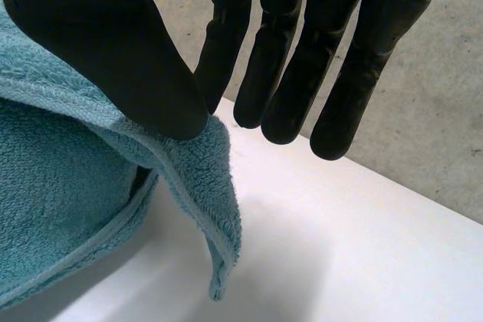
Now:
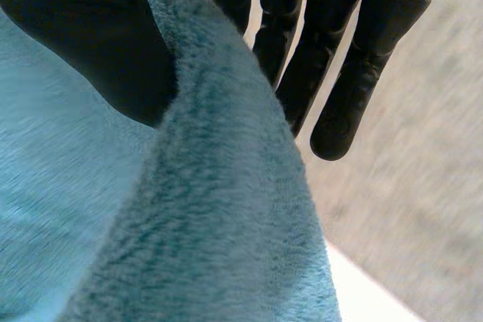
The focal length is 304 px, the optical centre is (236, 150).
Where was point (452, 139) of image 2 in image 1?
[460, 9]
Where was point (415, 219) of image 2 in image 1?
[432, 106]
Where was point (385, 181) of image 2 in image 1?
[394, 74]
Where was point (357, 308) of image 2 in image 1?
[389, 203]
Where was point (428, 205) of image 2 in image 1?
[444, 87]
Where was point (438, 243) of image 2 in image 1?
[461, 125]
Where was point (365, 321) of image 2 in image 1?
[400, 213]
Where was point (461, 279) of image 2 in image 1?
out of view
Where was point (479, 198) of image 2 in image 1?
out of view
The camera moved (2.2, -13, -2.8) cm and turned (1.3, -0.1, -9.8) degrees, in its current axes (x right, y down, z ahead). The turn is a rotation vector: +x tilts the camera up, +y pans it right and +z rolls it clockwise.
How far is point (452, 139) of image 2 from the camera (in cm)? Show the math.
In image 1: (460, 9)
Lens distortion: small
With the camera's turn undone = (460, 9) rotated by (-1.3, 0.1, 9.8) degrees = (479, 57)
Disparity in y = 57 - 139 = -82 px
Pixels from centre = 57 - 150 = -93 px
Depth = (focal length * move down - pixels from centre * move ahead) / disparity = (304 * (-13) - (-93) * (-2.8)) / (-82) = (-3952 - 260.4) / (-82) = -4212.4 / (-82) = 51.4 cm
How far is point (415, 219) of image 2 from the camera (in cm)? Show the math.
In image 1: (432, 106)
Lens distortion: small
With the camera's turn undone = (432, 106) rotated by (-1.3, 0.1, 9.8) degrees = (436, 147)
Disparity in y = 147 - 219 = -72 px
Pixels from centre = 147 - 150 = -3 px
Depth = (focal length * move down - pixels from centre * move ahead) / disparity = (304 * (-13) - (-3) * (-2.8)) / (-72) = (-3952 - 8.4) / (-72) = -3960.4 / (-72) = 55.0 cm
